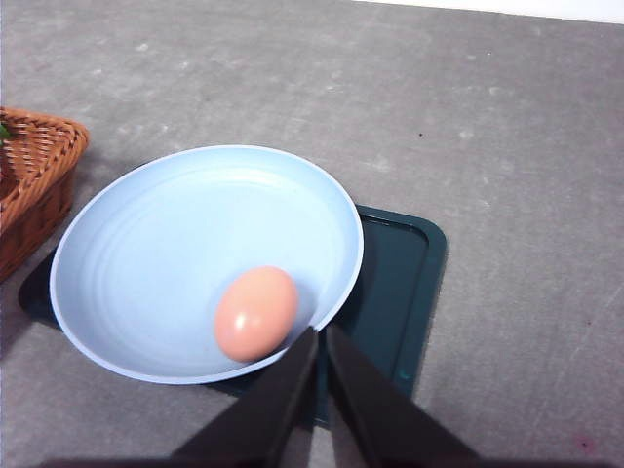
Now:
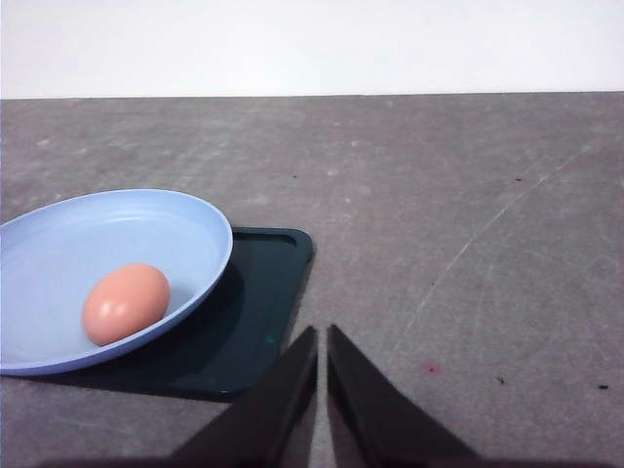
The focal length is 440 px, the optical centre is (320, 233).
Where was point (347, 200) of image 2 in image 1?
[485, 179]
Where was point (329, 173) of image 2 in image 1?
[462, 134]
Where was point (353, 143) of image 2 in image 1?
[491, 91]
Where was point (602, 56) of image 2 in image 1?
out of view
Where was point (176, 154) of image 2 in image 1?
[285, 83]
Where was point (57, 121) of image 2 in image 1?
[153, 17]
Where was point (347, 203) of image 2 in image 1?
[485, 184]
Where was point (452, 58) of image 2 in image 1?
out of view
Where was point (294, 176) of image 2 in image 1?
[421, 134]
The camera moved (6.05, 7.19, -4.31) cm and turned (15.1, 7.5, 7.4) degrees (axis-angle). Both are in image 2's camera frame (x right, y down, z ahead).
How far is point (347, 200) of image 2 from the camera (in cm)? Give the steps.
In image 1: (485, 179)
Lens distortion: small
Without the rotation = (485, 179) rotated by (-15.1, -7.5, -7.4) degrees = (421, 279)
Parallax in y = 279 - 200 = 79 px
Pixels from centre = 279 - 233 = 46 px
Depth = (focal length · move down - pixels from centre · move ahead) / parallax = (440 · 7.19 - 46 · (-4.31)) / 79 = (3163.6 - (-198.26)) / 79 = 3361.86 / 79 = 42.6 cm
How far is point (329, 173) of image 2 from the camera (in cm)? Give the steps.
In image 1: (462, 134)
Lens distortion: small
Without the rotation = (462, 134) rotated by (-15.1, -7.5, -7.4) degrees = (392, 240)
Parallax in y = 240 - 173 = 67 px
Pixels from centre = 240 - 233 = 7 px
Depth = (focal length · move down - pixels from centre · move ahead) / parallax = (440 · 7.19 - 7 · (-4.31)) / 67 = (3163.6 - (-30.17)) / 67 = 3193.77 / 67 = 47.7 cm
